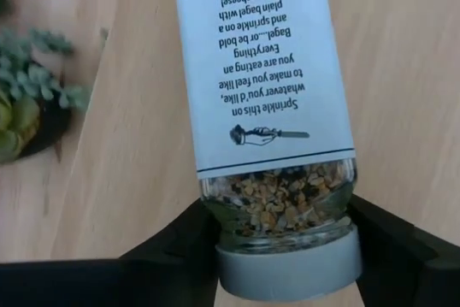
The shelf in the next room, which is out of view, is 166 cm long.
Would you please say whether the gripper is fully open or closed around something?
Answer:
closed around something
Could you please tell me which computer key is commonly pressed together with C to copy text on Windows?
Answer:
the Ctrl key
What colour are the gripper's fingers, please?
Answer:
black
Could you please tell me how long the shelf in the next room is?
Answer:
166 cm
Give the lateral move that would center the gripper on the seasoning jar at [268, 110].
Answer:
left: 0.7 cm
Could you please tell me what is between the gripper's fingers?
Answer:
a glass jar of seasoning
